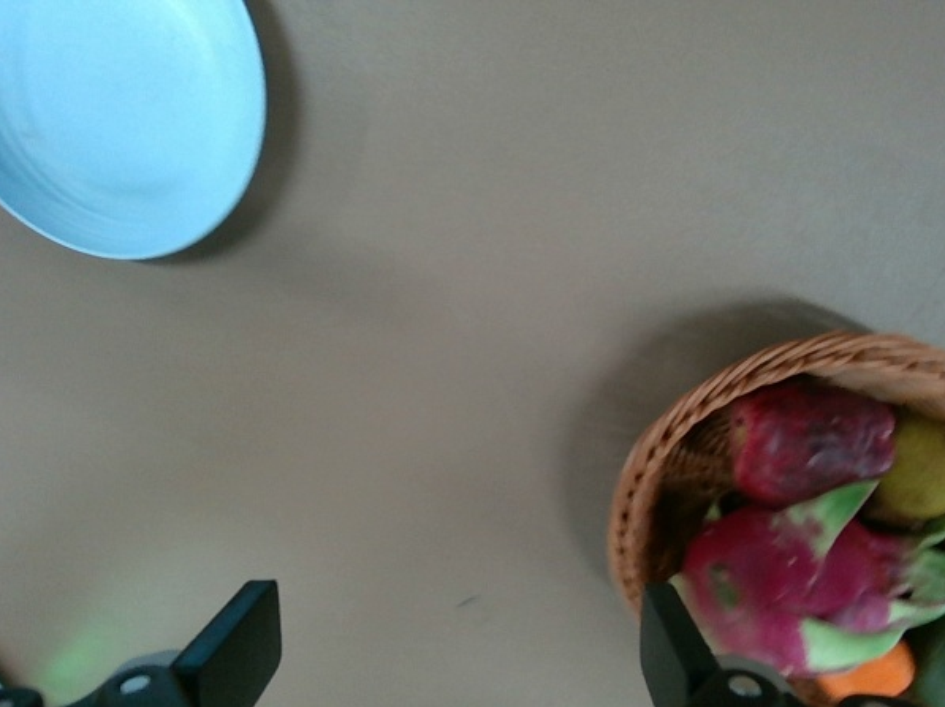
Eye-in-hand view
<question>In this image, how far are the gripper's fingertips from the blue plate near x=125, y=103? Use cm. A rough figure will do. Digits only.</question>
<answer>36</answer>
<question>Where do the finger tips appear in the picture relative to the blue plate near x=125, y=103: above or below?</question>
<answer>below</answer>
